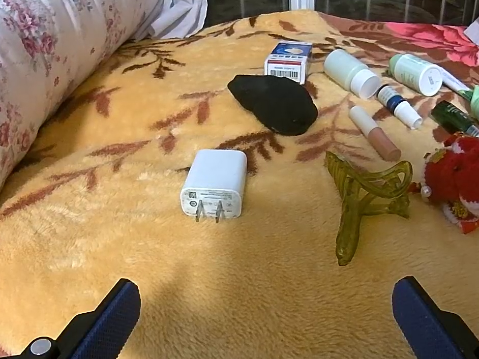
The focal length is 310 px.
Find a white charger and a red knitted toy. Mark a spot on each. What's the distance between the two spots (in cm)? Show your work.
White charger: pixel (214, 184), depth ≈ 19.6 cm
Red knitted toy: pixel (466, 176), depth ≈ 16.4 cm
Offset across the image ≈ 15.5 cm
Depth offset = 19.6 - 16.4 = 3.2 cm
Total distance = sqrt(offset across the image^2 + depth offset^2) = sqrt(15.5^2 + 3.2^2) = 15.8 cm
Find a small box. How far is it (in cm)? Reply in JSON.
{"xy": [288, 64], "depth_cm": 35.8}
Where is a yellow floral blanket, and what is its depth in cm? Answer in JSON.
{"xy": [265, 324], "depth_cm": 14.7}
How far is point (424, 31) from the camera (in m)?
0.579
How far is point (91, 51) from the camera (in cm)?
34.7
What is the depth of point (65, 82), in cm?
31.4
